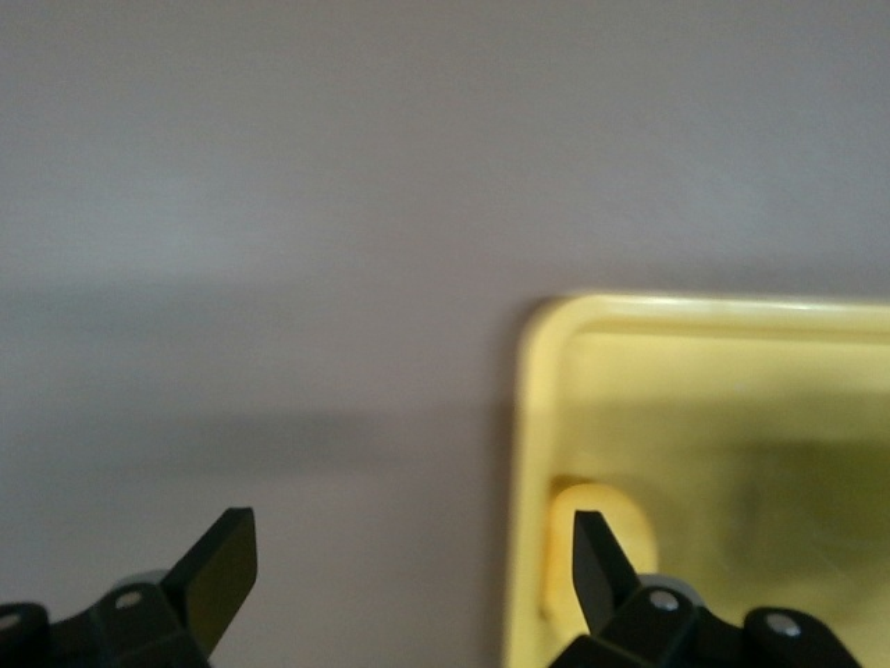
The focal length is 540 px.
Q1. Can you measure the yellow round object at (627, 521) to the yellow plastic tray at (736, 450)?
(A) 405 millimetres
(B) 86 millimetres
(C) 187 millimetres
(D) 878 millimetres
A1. B

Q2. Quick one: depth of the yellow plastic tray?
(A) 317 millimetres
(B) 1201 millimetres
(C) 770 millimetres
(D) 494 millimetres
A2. A

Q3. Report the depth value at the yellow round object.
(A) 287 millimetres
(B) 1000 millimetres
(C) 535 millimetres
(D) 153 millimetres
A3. A

